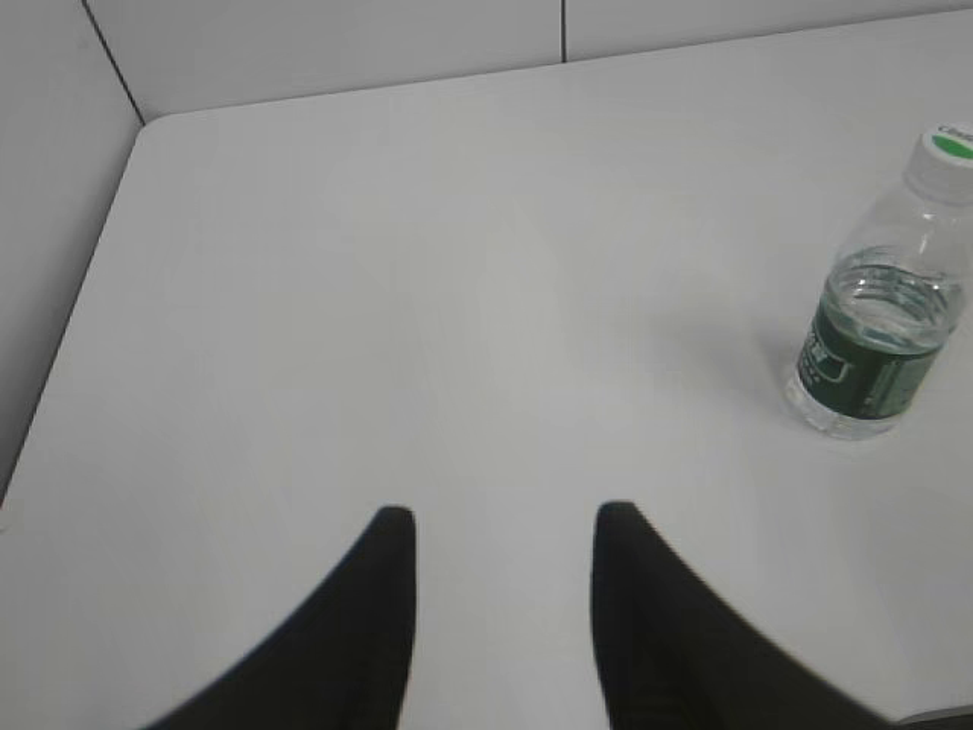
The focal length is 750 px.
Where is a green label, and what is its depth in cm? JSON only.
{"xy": [859, 380], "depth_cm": 37.2}
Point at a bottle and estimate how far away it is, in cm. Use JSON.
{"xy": [893, 297], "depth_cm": 35.0}
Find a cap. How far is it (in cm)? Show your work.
Position in the image: (940, 166)
Opposite edges: (938, 125), (938, 201)
Size in the image = 201 - 125 = 76 px
Real size ≈ 3.4 cm
Distance = focal length × real size / size in the image = 750 × 3.4 / 76 = 33.6 cm
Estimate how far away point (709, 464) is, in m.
0.409
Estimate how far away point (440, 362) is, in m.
0.483
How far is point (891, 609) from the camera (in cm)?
34.8
